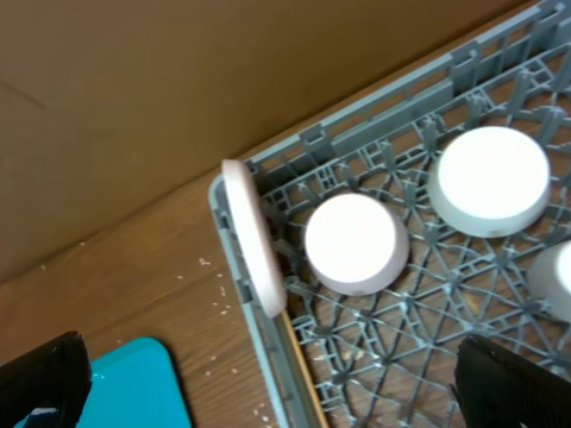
**Question:** Can you estimate how far point (14, 134) is from point (71, 81) (inches)? Round it. Say it as you would aloud.
**Answer:** Four inches.

**Question:** Length of the straight line joining point (370, 316) and point (49, 143) (inches)? Round it. Say it as you would aloud.
**Answer:** Seventeen inches.

**Question:** How much more distant from the viewpoint is point (318, 99) than point (469, 240) (inches)? Round it. Say it as you would aloud.
**Answer:** Four inches.

**Question:** Point (71, 81) — depth (inches)? Round it. Say it as you would aloud.
**Answer:** Fifteen inches.

**Question:** Tell me how far into the scene point (271, 23) sits, measured from the camera. [inches] Round it. Say it as you would aloud.
**Answer:** Sixteen inches.

**Question:** Distance of point (14, 134) from the lens (inches)? Round it. Say it as you would aloud.
**Answer:** Sixteen inches.

**Question:** What's the camera depth reading for point (49, 143) (inches)? Round it. Say it as you would aloud.
**Answer:** Seventeen inches.

